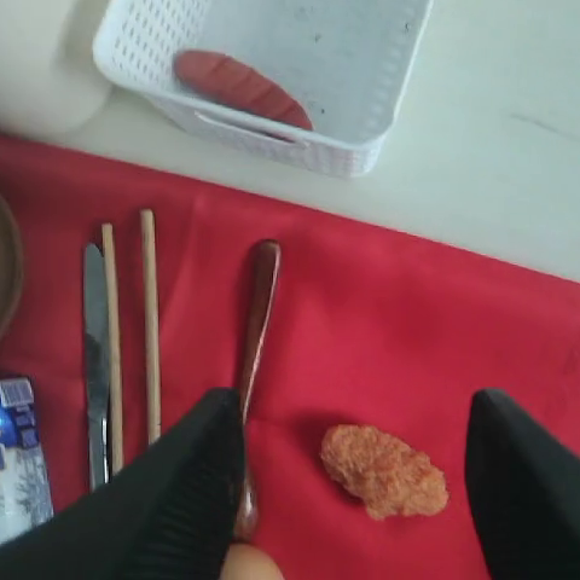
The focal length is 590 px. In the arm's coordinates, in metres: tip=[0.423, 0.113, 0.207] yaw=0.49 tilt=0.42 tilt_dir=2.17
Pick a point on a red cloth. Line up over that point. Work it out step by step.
Red cloth: pixel (394, 325)
Going straight down, the gripper lands at: (367, 351)
Gap right in the picture: about 0.016 m
Gap up in the picture: about 0.015 m
Picture right, in the arm's axes = (cos(yaw), sin(yaw)) = (cos(0.49), sin(0.49)) = (0.882, 0.471)
Picture up, in the arm's axes = (-sin(yaw), cos(yaw)) = (-0.471, 0.882)
Move = gap right * picture right + gap up * picture up = 0.016 * (0.882, 0.471) + 0.015 * (-0.471, 0.882) = (0.007, 0.021) m
Target = tip + move = (0.423, 0.113) + (0.007, 0.021) = (0.430, 0.134) m
Distance to move = sqrt(0.007^2 + 0.021^2) = 0.022 m
Lined up to begin with (within 0.02 m)? 0.022 >= 0.02, so no
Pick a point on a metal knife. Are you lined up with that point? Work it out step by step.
Metal knife: pixel (96, 296)
Going straight down, the gripper lands at: (367, 351)
Gap right in the picture: about -0.157 m
Gap up in the picture: about 0.029 m
Picture right, in the arm's axes = (cos(yaw), sin(yaw)) = (cos(0.49), sin(0.49)) = (0.882, 0.471)
Picture up, in the arm's axes = (-sin(yaw), cos(yaw)) = (-0.471, 0.882)
Move = gap right * picture right + gap up * picture up = -0.157 * (0.882, 0.471) + 0.029 * (-0.471, 0.882) = (-0.152, -0.048) m
Target = tip + move = (0.423, 0.113) + (-0.152, -0.048) = (0.271, 0.065) m
Distance to move = sqrt((-0.152)^2 + (-0.048)^2) = 0.159 m
Lined up (within 0.02 m)? 0.159 >= 0.02, so no
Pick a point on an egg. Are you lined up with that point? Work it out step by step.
Egg: pixel (247, 562)
Going straight down, the gripper lands at: (367, 351)
Gap right in the picture: about -0.059 m
Gap up in the picture: about -0.104 m
Picture right, in the arm's axes = (cos(yaw), sin(yaw)) = (cos(0.49), sin(0.49)) = (0.882, 0.471)
Picture up, in the arm's axes = (-sin(yaw), cos(yaw)) = (-0.471, 0.882)
Move = gap right * picture right + gap up * picture up = -0.059 * (0.882, 0.471) + (-0.104) * (-0.471, 0.882) = (-0.003, -0.120) m
Target = tip + move = (0.423, 0.113) + (-0.003, -0.120) = (0.420, -0.007) m
Distance to move = sqrt((-0.003)^2 + (-0.120)^2) = 0.120 m
Lined up (within 0.02 m)? 0.120 >= 0.02, so no
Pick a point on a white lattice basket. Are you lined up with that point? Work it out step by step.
White lattice basket: pixel (340, 54)
Going straight down, the gripper lands at: (367, 351)
Gap right in the picture: about -0.019 m
Gap up in the picture: about 0.179 m
Picture right, in the arm's axes = (cos(yaw), sin(yaw)) = (cos(0.49), sin(0.49)) = (0.882, 0.471)
Picture up, in the arm's axes = (-sin(yaw), cos(yaw)) = (-0.471, 0.882)
Move = gap right * picture right + gap up * picture up = -0.019 * (0.882, 0.471) + 0.179 * (-0.471, 0.882) = (-0.101, 0.149) m
Target = tip + move = (0.423, 0.113) + (-0.101, 0.149) = (0.322, 0.262) m
Distance to move = sqrt((-0.101)^2 + 0.149^2) = 0.180 m
Lined up (within 0.02 m)? 0.180 >= 0.02, so no
